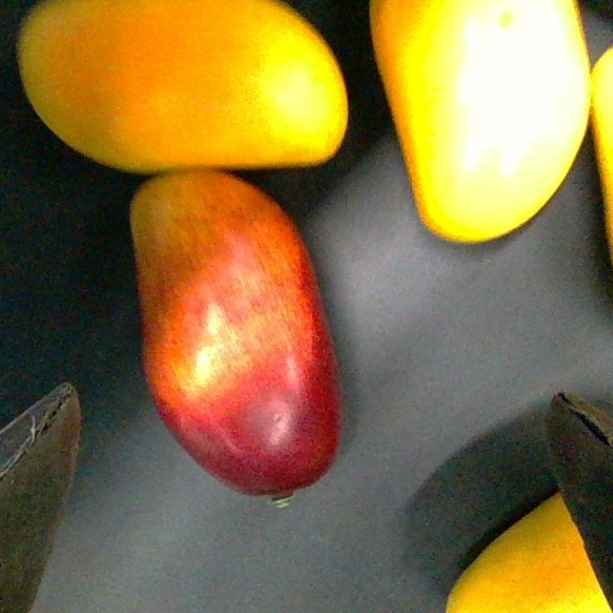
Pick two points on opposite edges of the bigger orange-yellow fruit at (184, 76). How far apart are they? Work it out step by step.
Physical size ≈ 10.9 cm
Edges: (22, 76), (341, 76)
Size in the image = 341 − 22 = 319 px
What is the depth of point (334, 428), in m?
0.184
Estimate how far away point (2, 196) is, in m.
0.237
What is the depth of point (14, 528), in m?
0.078
